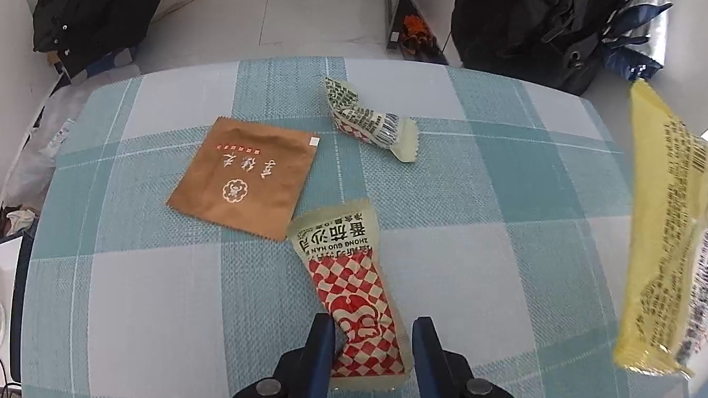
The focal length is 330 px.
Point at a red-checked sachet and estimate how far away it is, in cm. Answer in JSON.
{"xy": [356, 304], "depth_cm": 12.1}
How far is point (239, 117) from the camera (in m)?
0.168
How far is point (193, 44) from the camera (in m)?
0.799
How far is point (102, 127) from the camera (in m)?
0.150
